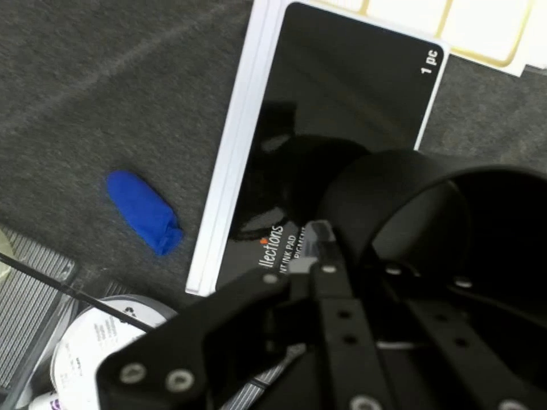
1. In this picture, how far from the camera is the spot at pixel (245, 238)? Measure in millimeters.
274 millimeters.
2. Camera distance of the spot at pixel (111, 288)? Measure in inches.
11.2 inches.
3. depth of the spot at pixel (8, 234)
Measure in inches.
10.6 inches.
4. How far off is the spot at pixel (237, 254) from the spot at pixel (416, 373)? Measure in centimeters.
19.5 centimeters.
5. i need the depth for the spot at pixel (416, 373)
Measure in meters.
0.089 meters.
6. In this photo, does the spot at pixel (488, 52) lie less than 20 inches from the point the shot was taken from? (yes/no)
Yes.
